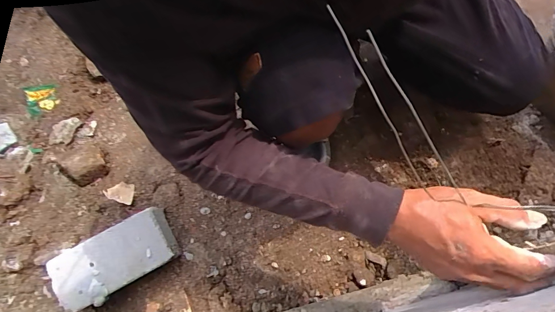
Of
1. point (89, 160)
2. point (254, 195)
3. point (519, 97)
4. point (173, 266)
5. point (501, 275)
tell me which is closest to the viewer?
point (501, 275)

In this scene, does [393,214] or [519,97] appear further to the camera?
[519,97]

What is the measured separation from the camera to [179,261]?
0.615m

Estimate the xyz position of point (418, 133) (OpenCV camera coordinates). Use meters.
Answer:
(0.269, -0.043, 0.657)

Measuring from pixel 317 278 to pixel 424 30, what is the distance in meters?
0.418

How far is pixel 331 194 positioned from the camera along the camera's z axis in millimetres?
317

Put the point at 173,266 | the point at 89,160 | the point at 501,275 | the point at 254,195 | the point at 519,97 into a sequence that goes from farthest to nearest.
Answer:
the point at 89,160, the point at 173,266, the point at 519,97, the point at 254,195, the point at 501,275

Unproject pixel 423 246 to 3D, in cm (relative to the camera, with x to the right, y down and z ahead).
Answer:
(12.4, 7.7, 29.3)

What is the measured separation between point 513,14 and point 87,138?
811 mm

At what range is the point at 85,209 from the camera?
0.677m

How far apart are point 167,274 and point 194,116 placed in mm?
401

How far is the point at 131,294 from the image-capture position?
0.617m

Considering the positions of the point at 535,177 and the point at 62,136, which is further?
the point at 62,136

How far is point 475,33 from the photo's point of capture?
504 millimetres

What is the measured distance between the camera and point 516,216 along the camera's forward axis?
282 millimetres

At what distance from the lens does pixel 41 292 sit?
639mm

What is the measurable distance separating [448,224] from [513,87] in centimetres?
36.3

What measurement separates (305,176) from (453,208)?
0.129 metres

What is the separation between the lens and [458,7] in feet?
1.643

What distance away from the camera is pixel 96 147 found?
723 mm

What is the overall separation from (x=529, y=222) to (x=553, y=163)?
0.461 metres

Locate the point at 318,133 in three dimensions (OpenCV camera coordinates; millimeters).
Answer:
(41, -23, 351)

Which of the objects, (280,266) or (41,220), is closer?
(280,266)
